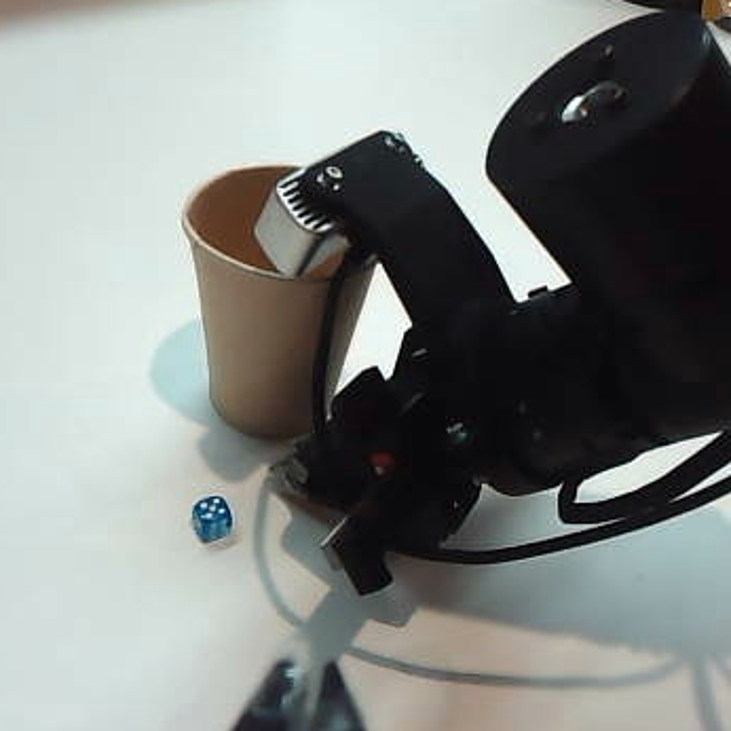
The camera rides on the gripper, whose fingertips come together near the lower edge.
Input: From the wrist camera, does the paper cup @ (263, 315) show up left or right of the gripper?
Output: left
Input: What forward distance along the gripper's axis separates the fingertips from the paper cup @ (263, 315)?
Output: roughly 23 cm
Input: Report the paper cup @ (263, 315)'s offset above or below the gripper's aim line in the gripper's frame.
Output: 8 cm down
